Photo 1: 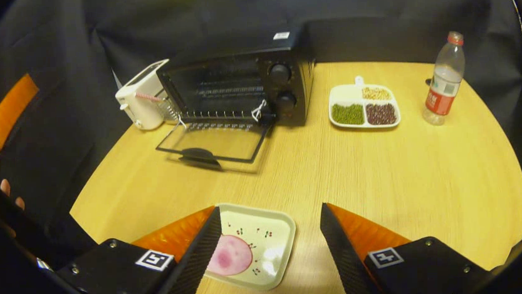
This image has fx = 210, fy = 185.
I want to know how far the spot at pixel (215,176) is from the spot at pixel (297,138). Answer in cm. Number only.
18.2

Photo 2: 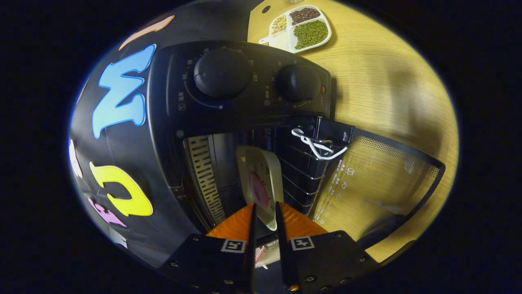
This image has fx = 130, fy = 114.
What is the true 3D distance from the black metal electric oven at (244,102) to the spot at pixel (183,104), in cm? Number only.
4.2

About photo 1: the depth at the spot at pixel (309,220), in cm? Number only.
27.3

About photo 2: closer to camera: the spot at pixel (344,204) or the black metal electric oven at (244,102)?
black metal electric oven at (244,102)

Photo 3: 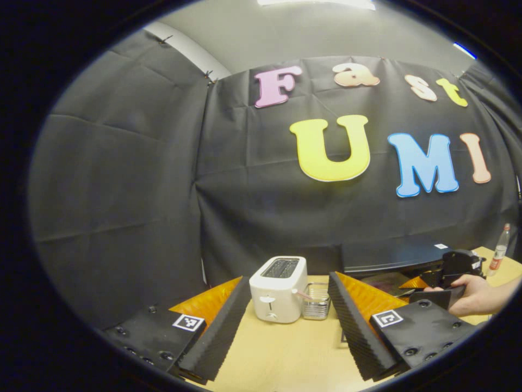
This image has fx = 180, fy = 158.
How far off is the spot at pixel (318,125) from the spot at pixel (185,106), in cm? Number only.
74.0

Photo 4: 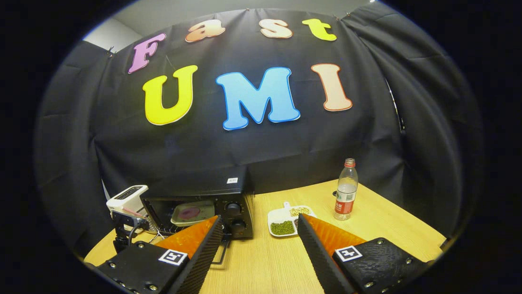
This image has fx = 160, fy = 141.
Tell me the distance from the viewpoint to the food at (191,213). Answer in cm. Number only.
40.7

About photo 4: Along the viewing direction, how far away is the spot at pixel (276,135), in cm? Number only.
60.9

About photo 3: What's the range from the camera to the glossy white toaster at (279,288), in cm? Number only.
35.7

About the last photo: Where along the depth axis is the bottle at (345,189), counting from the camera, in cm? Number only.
34.3

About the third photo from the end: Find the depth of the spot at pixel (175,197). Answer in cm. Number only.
8.4

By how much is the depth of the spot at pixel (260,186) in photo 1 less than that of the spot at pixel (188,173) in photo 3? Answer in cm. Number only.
44.3

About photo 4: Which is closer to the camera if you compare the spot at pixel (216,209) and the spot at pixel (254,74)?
spot at pixel (216,209)

